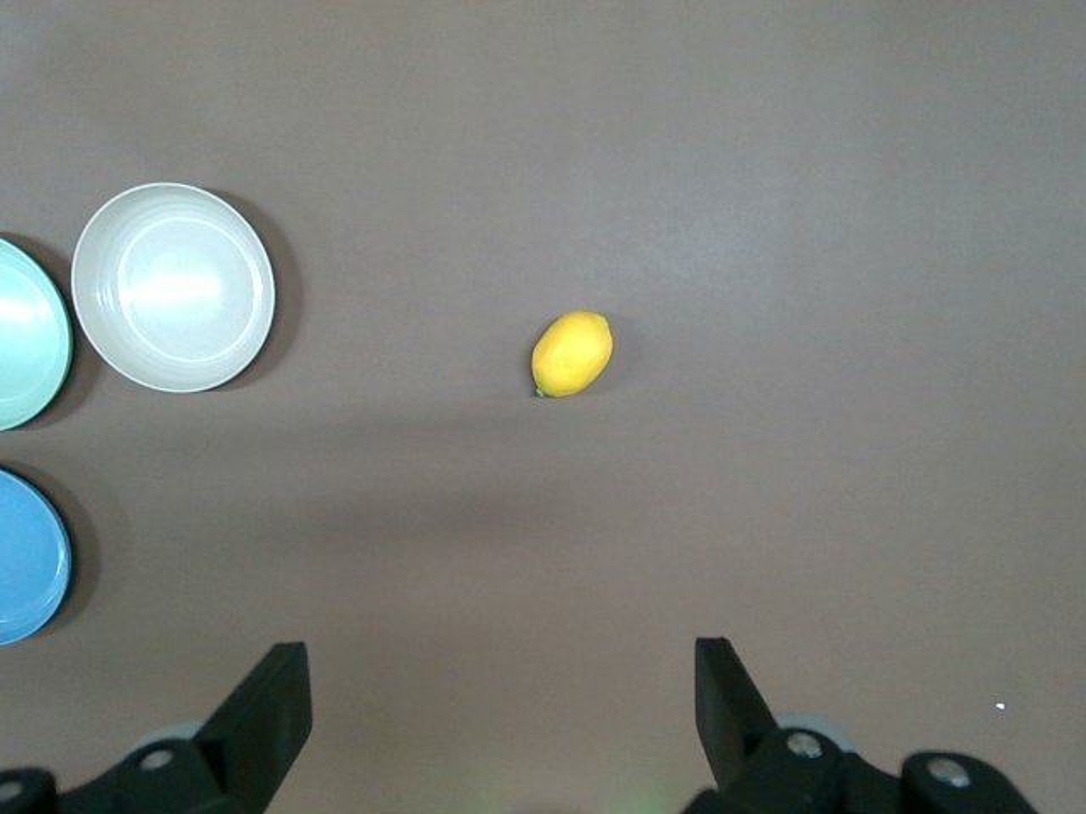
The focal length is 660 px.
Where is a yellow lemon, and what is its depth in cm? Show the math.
Location: (572, 353)
Edges: (571, 312), (571, 395)
Size in the image = 395 − 312 = 83 px
Actual size ≈ 7.6 cm
Distance = focal length × actual size ÷ size in the image = 660 × 7.6 ÷ 83 = 60.4 cm
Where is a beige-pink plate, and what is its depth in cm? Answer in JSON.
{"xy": [173, 287], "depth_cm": 64.3}
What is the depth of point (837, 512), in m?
0.660
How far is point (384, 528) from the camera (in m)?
0.679
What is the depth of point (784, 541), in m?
0.666
